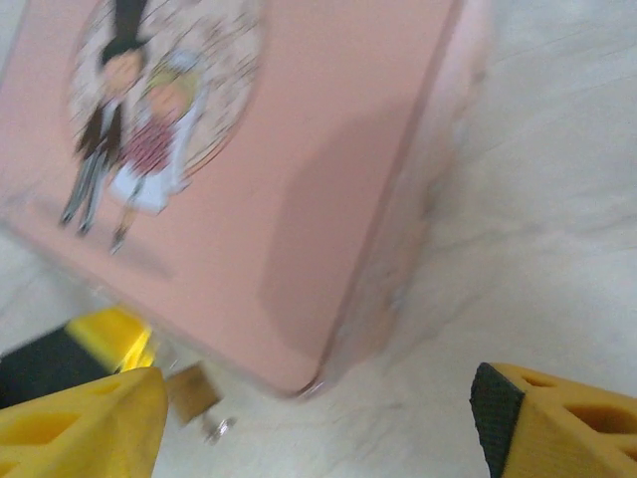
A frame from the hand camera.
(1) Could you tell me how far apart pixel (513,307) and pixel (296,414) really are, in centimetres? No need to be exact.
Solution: 13
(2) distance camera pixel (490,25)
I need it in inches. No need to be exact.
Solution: 8
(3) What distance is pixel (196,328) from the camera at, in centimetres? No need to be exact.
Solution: 15
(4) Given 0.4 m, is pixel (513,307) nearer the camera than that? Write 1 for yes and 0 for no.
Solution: 1
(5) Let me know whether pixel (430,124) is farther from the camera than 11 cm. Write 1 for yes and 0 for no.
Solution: 1
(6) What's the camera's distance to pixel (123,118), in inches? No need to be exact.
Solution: 7
